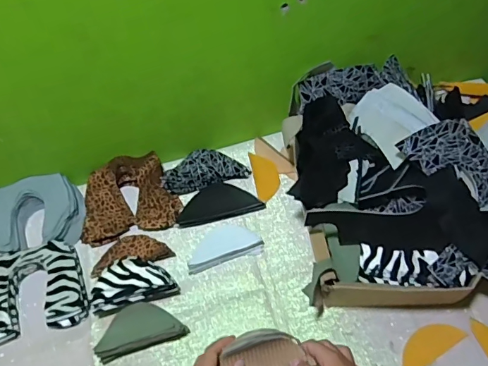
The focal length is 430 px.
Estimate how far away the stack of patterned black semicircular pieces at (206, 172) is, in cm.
77.0
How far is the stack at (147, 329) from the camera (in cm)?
61.5
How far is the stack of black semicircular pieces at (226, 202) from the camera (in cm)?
73.0
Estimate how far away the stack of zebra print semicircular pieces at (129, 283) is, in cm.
64.3
